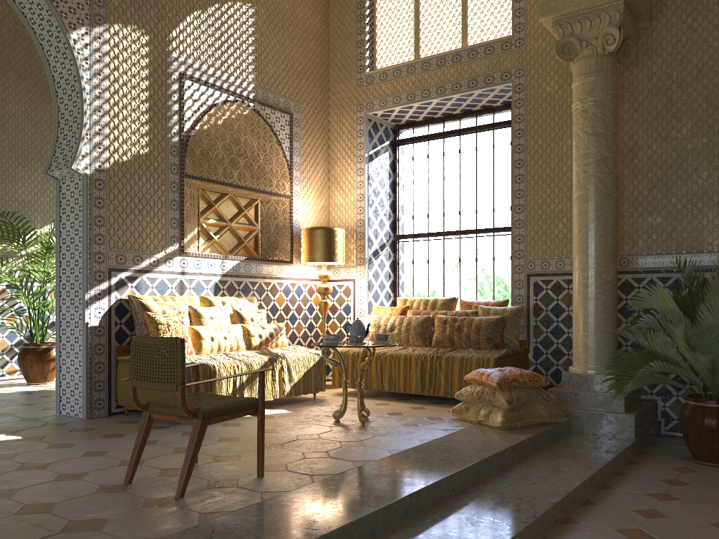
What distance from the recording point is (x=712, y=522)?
5.18 metres

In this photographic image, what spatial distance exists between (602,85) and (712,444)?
4709 mm

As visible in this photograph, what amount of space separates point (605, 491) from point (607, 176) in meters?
4.24

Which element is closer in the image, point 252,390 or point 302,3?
point 252,390

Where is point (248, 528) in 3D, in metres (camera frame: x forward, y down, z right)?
(4.04, 1.69, -0.73)

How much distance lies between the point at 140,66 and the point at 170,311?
11.1 ft

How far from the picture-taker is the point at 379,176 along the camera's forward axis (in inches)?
478

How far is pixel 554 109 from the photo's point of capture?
9.78m

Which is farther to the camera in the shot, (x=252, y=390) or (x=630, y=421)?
(x=252, y=390)

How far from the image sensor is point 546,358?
9631 mm

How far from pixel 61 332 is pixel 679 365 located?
25.1 feet

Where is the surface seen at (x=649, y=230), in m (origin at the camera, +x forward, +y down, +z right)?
(8.89, -0.55, 4.06)

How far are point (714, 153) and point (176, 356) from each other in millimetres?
7459

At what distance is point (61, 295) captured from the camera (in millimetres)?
8366

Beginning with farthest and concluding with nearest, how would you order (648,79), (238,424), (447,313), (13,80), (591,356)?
(13,80)
(447,313)
(648,79)
(591,356)
(238,424)

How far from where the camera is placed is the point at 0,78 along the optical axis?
1231cm

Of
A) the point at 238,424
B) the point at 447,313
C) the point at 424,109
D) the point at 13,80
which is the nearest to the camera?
the point at 238,424

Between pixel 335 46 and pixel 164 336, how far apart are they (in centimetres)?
691

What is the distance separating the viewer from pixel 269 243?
11092 mm

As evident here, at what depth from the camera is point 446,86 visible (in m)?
10.9

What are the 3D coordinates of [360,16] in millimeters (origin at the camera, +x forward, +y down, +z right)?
(11990, -4669, 20)

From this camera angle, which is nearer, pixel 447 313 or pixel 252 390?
pixel 252 390

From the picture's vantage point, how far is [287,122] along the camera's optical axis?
11.3m
